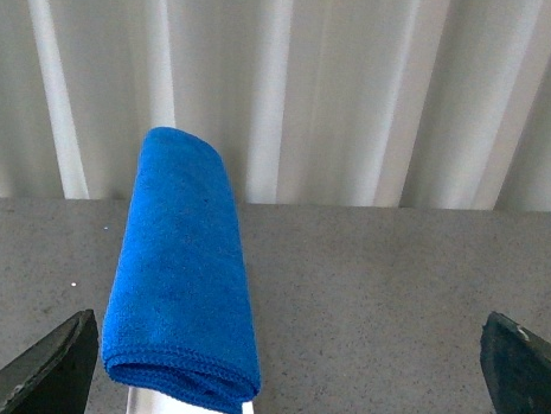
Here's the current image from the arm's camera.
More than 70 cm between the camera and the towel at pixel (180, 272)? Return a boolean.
False
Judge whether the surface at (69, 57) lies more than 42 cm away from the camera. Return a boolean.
True
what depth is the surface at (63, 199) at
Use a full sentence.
The camera sees the surface at (63, 199) at a depth of 71.0 cm.
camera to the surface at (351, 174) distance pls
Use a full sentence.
In this image, the depth of the surface at (351, 174) is roughly 75.4 cm.
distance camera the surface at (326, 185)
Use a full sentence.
From the lens, the surface at (326, 185) is about 76.9 cm away.
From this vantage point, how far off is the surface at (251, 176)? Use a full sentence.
The range from the camera to the surface at (251, 176) is 73.1 cm.
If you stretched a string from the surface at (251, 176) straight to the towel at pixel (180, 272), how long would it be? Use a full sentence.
Between the surface at (251, 176) and the towel at pixel (180, 272), the distance is 41.4 cm.
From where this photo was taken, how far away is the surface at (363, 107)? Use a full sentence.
The surface at (363, 107) lies at roughly 69.4 cm from the camera.
